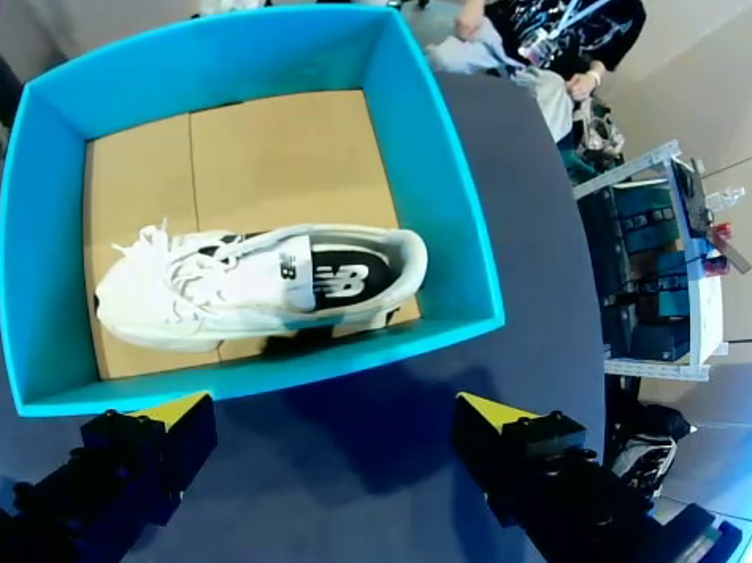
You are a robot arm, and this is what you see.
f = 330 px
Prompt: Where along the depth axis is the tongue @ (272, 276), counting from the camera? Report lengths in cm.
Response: around 22.7 cm

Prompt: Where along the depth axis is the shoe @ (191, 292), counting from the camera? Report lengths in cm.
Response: around 23.4 cm

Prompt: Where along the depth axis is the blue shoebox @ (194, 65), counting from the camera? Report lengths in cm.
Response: around 26.0 cm

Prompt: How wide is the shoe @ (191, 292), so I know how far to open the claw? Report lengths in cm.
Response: around 7.8 cm

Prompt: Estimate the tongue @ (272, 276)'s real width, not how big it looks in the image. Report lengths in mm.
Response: around 40 mm

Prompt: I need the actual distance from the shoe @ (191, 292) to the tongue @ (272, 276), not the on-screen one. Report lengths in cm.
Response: around 6.6 cm

